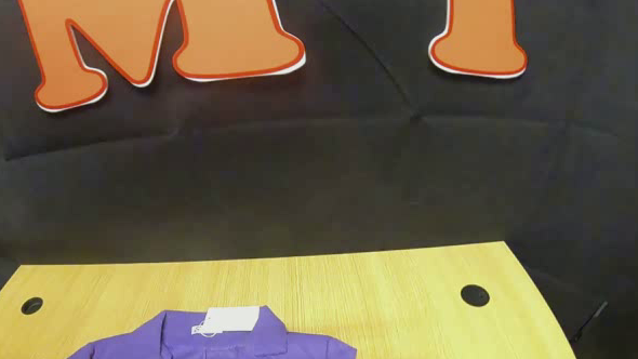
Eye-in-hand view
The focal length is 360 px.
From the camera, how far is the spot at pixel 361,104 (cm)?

44.7

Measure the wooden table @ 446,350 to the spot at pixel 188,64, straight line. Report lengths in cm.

54.7

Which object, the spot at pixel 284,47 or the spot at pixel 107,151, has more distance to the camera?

spot at pixel 107,151

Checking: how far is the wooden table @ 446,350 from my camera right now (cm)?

42.2

